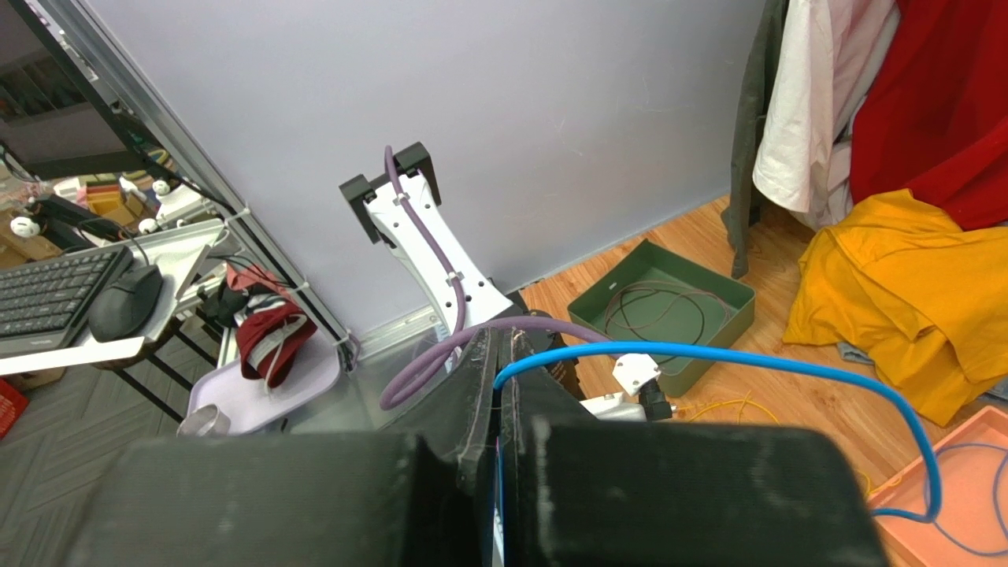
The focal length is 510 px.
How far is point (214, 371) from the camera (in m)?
1.018
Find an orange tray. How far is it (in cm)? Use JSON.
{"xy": [967, 465], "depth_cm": 52.4}
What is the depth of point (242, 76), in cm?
66.3
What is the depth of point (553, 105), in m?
0.805
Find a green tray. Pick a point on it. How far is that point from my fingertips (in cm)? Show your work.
Where the fingertips would meet: at (495, 340), depth ~ 14.9 cm
Green tray: at (652, 264), depth ~ 84.9 cm
Forward = object depth - fingertip depth = 84.9 - 14.9 = 70.0 cm
Right of the fingertips ~ 26.0 cm
Down from the fingertips ~ -4.5 cm
Straight-line distance = sqrt(forward**2 + right**2 + down**2) = sqrt(70.0**2 + 26.0**2 + (-4.5)**2) = 74.8 cm
